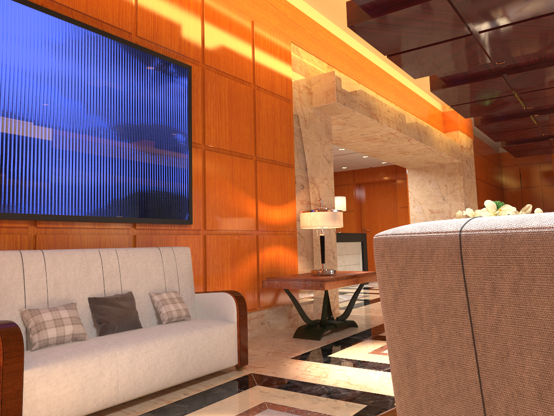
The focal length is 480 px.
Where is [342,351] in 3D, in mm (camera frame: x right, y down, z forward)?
(571, 1410, 4165)

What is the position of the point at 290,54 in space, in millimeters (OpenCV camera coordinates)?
(172, -1669, 5963)

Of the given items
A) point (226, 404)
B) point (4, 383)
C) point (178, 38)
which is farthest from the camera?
point (178, 38)

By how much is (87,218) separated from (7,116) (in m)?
0.84

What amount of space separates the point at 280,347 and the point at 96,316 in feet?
6.28

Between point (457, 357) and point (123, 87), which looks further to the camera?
point (123, 87)

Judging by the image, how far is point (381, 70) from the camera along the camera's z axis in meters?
8.48

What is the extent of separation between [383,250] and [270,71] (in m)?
4.90

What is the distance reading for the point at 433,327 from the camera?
816mm

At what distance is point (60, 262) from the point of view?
9.78 feet

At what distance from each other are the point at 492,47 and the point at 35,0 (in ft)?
16.6

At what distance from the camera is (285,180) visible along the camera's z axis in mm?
5623

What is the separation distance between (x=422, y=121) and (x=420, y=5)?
568 cm

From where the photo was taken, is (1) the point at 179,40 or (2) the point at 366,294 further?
(2) the point at 366,294

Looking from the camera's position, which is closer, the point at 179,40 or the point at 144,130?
the point at 144,130

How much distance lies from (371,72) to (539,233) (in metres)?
7.82

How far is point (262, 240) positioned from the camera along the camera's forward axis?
5148 millimetres

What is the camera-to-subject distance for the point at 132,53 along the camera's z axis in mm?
3863

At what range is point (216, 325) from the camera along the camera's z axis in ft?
11.3

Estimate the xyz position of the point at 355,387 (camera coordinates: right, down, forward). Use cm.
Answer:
(51, 129, 311)

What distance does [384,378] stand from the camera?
10.8 feet

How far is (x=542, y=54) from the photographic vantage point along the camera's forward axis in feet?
21.1

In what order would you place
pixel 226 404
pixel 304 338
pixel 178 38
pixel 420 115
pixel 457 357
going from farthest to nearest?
1. pixel 420 115
2. pixel 304 338
3. pixel 178 38
4. pixel 226 404
5. pixel 457 357
